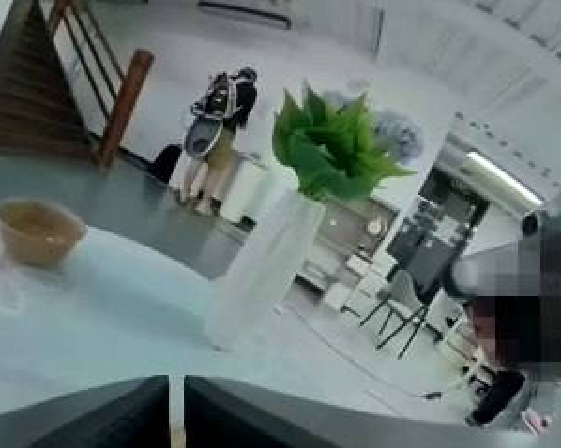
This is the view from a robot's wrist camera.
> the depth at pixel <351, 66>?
324.9cm
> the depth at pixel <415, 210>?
542.7cm
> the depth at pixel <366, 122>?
26.1cm
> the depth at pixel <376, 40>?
300.6cm
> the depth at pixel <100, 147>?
243.1cm
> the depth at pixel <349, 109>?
26.9cm
